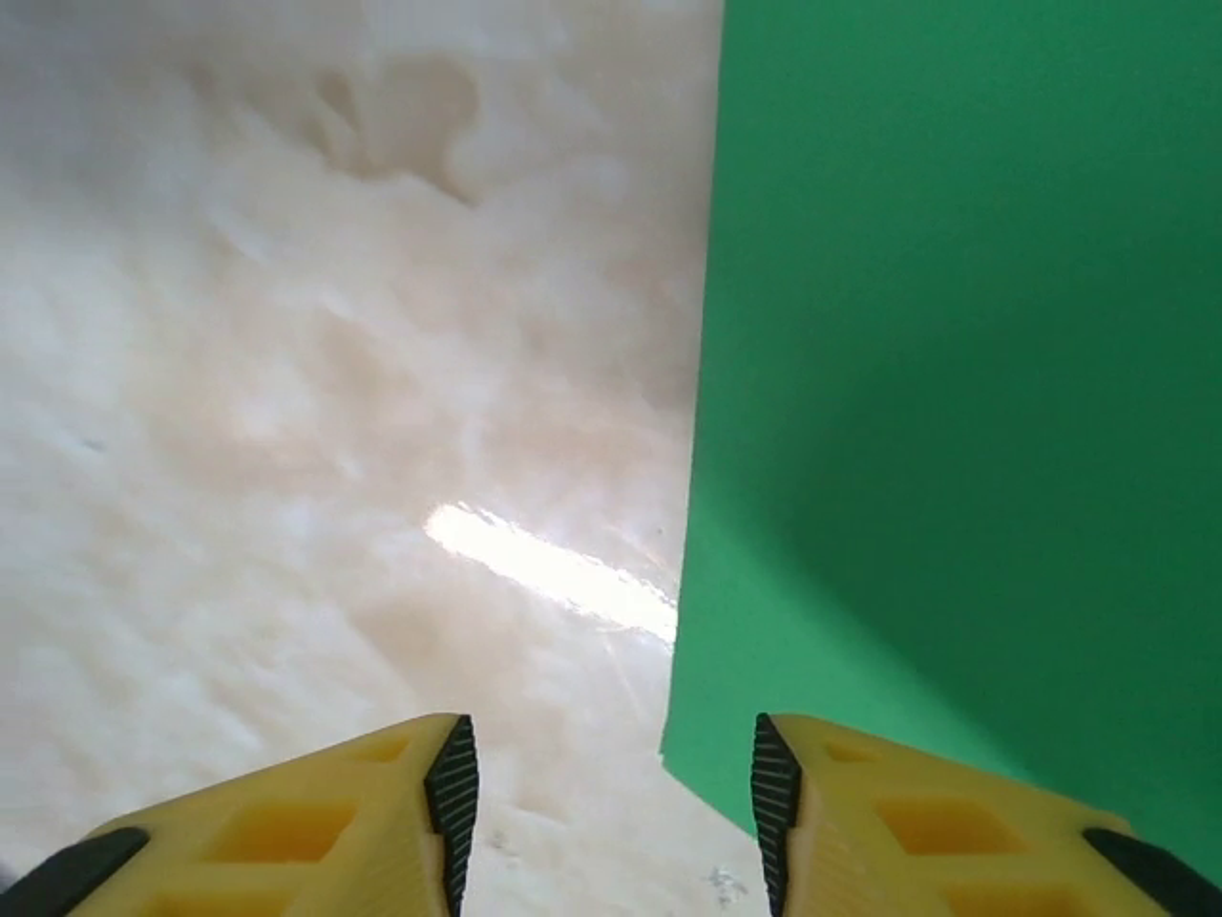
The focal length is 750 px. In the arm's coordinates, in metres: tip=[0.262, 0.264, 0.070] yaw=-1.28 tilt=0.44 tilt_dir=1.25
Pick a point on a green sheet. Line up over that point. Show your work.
Green sheet: pixel (957, 526)
Spot straight below the gripper: (726, 584)
Error right in the image ≈ 0.042 m
Error up in the image ≈ 0.017 m
Image right, in the arm's axes = (cos(yaw), sin(yaw)) = (cos(-1.28), sin(-1.28)) = (0.287, -0.958)
Image up, in the arm's axes = (-sin(yaw), cos(yaw)) = (0.958, 0.287)
Move = error right × image right + error up × image up = 0.042 × (0.287, -0.958) + 0.017 × (0.958, 0.287) = (0.028, -0.035) m
Goal = tip + move = (0.262, 0.264) + (0.028, -0.035) = (0.290, 0.229) m
Distance to move = √(0.028² + (-0.035)²) = 0.045 m
Already lined up (within 0.02 m)? 0.045 ≥ 0.02, so no
